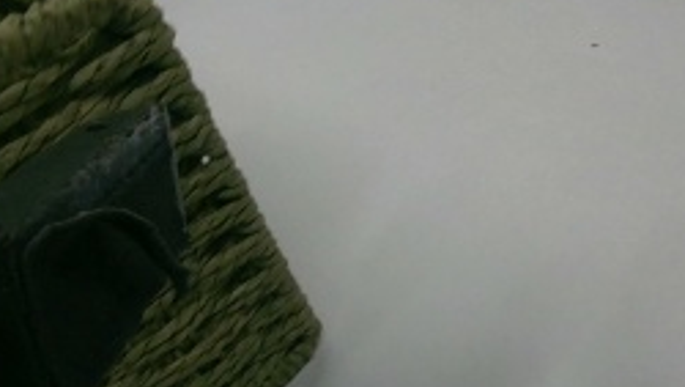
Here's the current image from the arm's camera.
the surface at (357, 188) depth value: 23.3 cm
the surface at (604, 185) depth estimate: 20.1 cm
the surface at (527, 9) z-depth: 29.9 cm
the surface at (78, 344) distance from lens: 7.3 cm
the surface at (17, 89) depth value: 10.1 cm
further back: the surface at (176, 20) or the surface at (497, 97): the surface at (176, 20)
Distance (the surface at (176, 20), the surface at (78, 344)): 35.7 cm
